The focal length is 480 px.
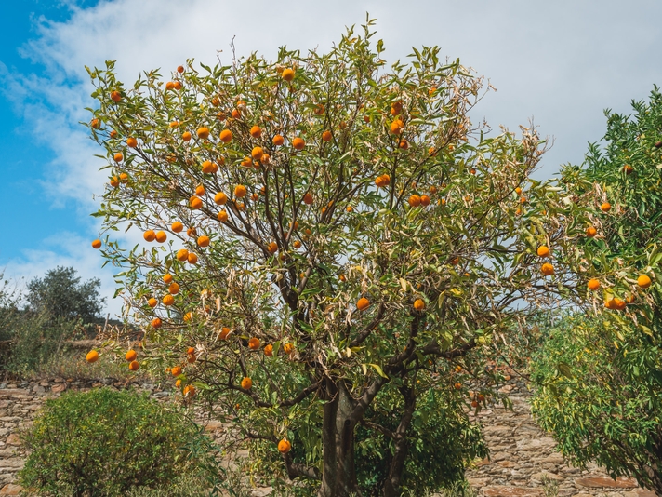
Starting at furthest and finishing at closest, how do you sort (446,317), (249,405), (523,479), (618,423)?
(523,479)
(618,423)
(249,405)
(446,317)

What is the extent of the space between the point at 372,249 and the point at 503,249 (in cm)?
88

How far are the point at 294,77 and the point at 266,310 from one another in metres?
1.48

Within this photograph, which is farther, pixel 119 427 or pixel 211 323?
pixel 119 427

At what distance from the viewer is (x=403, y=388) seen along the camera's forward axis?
15.1 ft

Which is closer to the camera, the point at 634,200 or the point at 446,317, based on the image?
the point at 446,317

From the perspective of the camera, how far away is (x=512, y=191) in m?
2.89

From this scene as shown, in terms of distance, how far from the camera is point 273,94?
3.18 metres

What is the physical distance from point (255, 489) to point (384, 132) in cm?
633

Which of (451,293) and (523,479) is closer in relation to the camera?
(451,293)

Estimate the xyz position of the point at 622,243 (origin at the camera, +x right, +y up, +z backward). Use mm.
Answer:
(2730, 49, -4591)

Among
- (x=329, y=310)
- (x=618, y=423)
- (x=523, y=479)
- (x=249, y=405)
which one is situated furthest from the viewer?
(x=523, y=479)

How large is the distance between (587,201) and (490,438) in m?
7.12

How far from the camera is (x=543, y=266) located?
284cm

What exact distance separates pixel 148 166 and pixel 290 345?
1.91 m

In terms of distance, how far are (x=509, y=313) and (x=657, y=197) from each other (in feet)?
7.26

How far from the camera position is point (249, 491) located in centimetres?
529

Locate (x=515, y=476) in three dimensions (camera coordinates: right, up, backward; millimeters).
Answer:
(3272, -4049, -8651)

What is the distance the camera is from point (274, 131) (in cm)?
311

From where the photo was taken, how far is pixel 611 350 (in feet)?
18.3

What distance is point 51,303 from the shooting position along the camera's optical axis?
15914 mm

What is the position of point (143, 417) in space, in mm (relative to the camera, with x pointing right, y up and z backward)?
(-2370, -2133, -6064)

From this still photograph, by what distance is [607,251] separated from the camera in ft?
13.6
